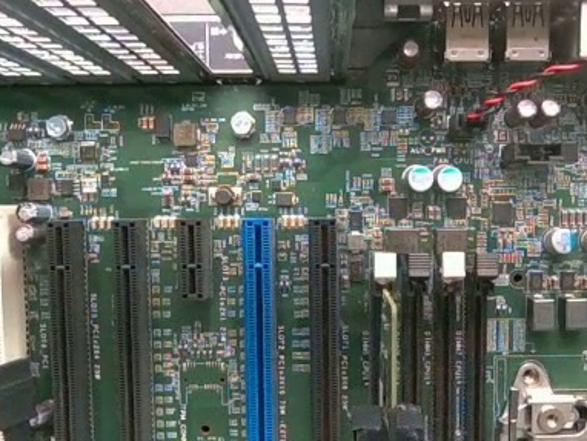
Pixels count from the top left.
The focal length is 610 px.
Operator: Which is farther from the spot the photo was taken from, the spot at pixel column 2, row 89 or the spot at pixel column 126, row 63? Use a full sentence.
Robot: When the spot at pixel column 2, row 89 and the spot at pixel column 126, row 63 are compared by camera distance, the farther is the spot at pixel column 2, row 89.
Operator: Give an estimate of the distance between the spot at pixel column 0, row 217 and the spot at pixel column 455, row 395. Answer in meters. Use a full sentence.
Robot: The 3D distance between the spot at pixel column 0, row 217 and the spot at pixel column 455, row 395 comes to 0.154 m.
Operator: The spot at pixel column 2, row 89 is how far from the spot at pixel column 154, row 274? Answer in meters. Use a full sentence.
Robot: Measured point to point, the spot at pixel column 154, row 274 and the spot at pixel column 2, row 89 are 0.077 m apart.
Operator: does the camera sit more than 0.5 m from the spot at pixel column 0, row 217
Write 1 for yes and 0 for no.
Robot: 0
